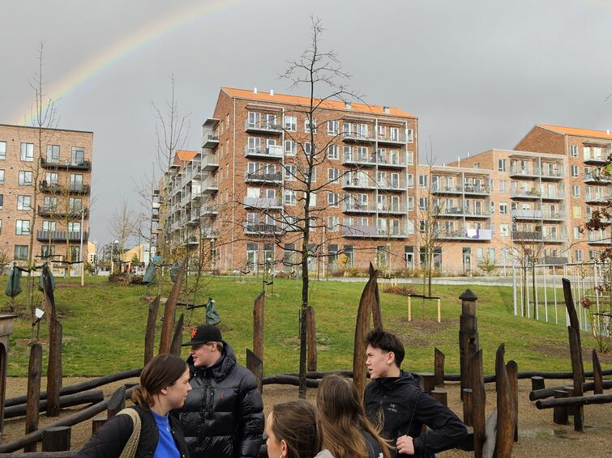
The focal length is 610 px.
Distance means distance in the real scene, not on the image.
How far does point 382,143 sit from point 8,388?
5445 cm

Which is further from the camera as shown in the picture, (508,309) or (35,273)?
(35,273)

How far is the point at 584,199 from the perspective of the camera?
73489 mm

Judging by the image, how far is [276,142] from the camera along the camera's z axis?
60.7 m

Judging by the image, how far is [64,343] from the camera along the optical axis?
18172 mm

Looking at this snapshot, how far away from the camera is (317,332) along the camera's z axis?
2059cm

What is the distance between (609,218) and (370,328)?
449cm

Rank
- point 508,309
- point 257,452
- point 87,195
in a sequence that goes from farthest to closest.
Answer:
point 87,195
point 508,309
point 257,452

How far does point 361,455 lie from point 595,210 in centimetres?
875

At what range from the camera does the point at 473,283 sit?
148 ft

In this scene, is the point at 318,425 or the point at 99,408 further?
the point at 99,408

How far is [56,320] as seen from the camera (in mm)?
9206

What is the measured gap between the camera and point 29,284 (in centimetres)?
2145

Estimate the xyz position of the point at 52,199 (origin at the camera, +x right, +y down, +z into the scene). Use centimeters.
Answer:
(-1528, -184, 3884)

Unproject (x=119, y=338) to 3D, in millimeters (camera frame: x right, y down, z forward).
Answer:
(-5621, 3323, 19468)

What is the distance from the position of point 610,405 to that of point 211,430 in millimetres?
11069

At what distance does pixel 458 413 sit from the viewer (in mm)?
11356

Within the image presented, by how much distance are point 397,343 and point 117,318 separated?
19.5 meters

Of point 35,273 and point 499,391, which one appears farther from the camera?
point 35,273

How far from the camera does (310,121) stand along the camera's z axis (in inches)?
436

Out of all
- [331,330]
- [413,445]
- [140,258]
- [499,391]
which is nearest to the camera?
[413,445]

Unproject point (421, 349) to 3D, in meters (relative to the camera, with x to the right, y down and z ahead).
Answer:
(3.73, 3.86, 19.61)

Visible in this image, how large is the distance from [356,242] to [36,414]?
175 feet
